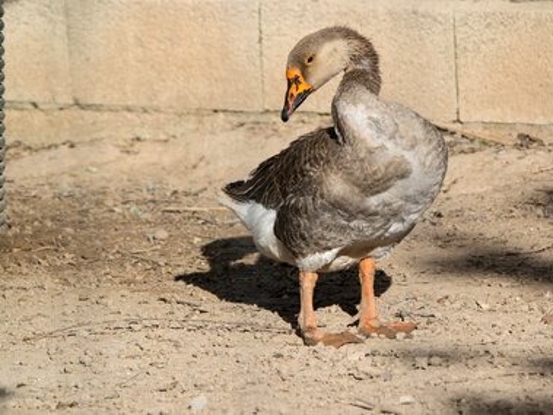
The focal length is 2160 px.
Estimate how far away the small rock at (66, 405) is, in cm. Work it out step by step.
Edge pixels: (56, 405), (78, 404)
Actual size: about 9.0 cm
Size in pixels = sqrt((78 - 56)^2 + (405 - 404)^2) = 22 px
Distance from the camera = focal length * actual size / size in pixels = 2160 * 9.0 / 22 = 883.6 cm
